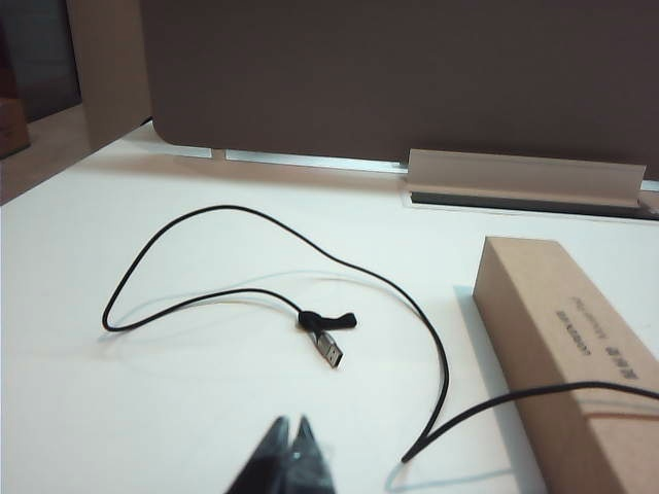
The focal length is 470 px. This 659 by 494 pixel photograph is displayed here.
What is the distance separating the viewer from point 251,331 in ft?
1.285

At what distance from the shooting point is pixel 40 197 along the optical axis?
2.034ft

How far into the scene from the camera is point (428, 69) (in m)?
0.716

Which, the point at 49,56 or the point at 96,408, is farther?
the point at 49,56

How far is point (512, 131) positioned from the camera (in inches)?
29.80

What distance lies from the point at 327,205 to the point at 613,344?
425 mm

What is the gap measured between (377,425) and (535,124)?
0.613 m

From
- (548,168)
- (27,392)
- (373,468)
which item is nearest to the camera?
(373,468)

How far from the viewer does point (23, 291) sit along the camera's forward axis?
423mm

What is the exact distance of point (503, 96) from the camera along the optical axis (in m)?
0.729

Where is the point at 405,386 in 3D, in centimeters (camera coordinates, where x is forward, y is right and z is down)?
(34.6, 4.9, 10.2)

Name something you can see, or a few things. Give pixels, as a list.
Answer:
- cable (262, 214)

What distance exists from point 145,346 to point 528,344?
0.934 feet

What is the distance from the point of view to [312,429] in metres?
0.306

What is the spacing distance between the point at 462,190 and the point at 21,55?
273.2cm

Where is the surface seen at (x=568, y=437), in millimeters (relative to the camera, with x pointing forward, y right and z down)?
(255, 125, 103)

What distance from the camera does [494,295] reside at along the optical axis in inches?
15.76

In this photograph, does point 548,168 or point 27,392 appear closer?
point 27,392
